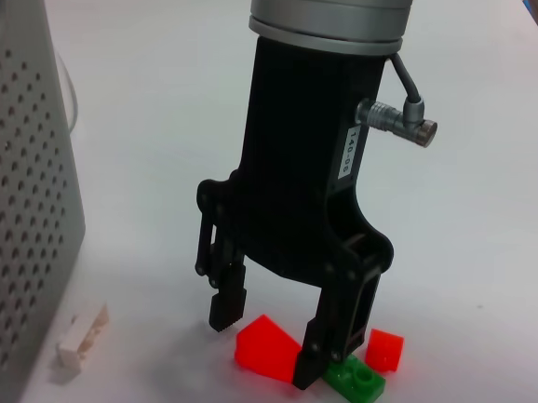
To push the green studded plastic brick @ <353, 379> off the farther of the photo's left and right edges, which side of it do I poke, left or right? Right
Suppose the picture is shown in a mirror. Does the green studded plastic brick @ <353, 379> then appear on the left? Yes
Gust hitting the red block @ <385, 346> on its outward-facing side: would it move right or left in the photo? Left
